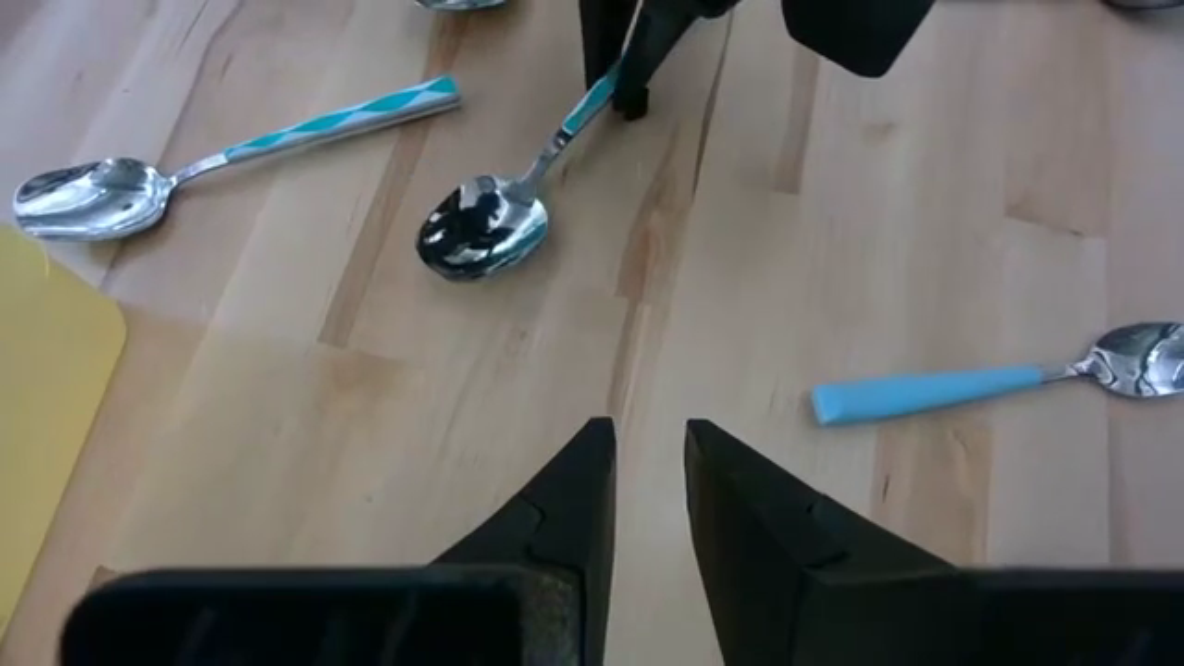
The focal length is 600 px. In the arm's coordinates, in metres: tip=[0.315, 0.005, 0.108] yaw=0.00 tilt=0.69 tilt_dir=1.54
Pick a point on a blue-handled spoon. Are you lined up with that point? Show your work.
Blue-handled spoon: pixel (1133, 361)
Going straight down, the gripper lands at: (619, 496)
Error right in the image ~ 0.199 m
Error up in the image ~ 0.049 m
Image right, in the arm's axes = (cos(yaw), sin(yaw)) = (cos(0.00), sin(0.00)) = (1.000, 0.000)
Image up, in the arm's axes = (-sin(yaw), cos(yaw)) = (0.000, 1.000)
Move = error right * image right + error up * image up = 0.199 * (1.000, 0.000) + 0.049 * (0.000, 1.000) = (0.199, 0.049) m
Target = tip + move = (0.315, 0.005) + (0.199, 0.049) = (0.514, 0.054) m
Length of the move = sqrt(0.199**2 + 0.049**2) = 0.205 m
Lined up (within 0.02 m)? 0.205 >= 0.02, so no
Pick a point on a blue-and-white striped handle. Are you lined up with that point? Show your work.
Blue-and-white striped handle: pixel (430, 98)
Going straight down, the gripper lands at: (619, 496)
Error right in the image ~ -0.079 m
Error up in the image ~ 0.163 m
Image right, in the arm's axes = (cos(yaw), sin(yaw)) = (cos(0.00), sin(0.00)) = (1.000, 0.000)
Image up, in the arm's axes = (-sin(yaw), cos(yaw)) = (0.000, 1.000)
Move = error right * image right + error up * image up = -0.079 * (1.000, 0.000) + 0.163 * (0.000, 1.000) = (-0.079, 0.163) m
Target = tip + move = (0.315, 0.005) + (-0.079, 0.163) = (0.236, 0.168) m
Length of the move = sqrt((-0.079)**2 + 0.163**2) = 0.181 m
Lined up (within 0.02 m)? 0.181 >= 0.02, so no
